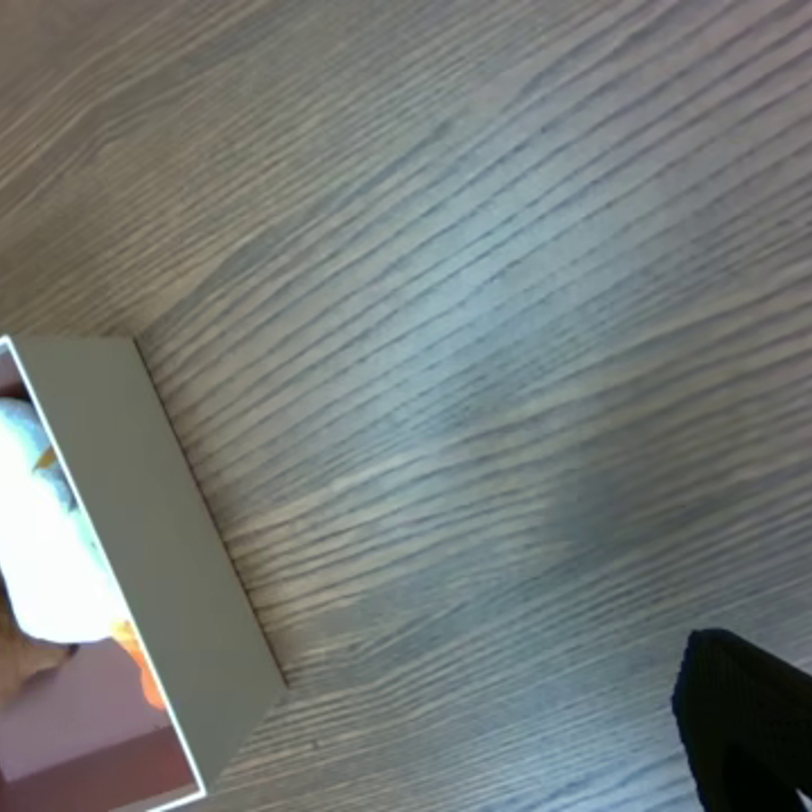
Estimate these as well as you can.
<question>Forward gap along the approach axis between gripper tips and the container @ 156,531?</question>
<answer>7.6 inches in the pointing direction.</answer>
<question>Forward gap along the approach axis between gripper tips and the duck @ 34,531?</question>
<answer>7.6 inches in the pointing direction.</answer>
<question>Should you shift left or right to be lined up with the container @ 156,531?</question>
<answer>Pretty sure it's left.</answer>
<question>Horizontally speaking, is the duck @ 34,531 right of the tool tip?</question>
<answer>no</answer>
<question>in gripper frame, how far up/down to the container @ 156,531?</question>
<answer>It's 4.4 inches down in the gripper's frame.</answer>
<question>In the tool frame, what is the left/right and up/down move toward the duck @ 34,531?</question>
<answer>Shift 4.9 inches left and 4.4 inches down.</answer>
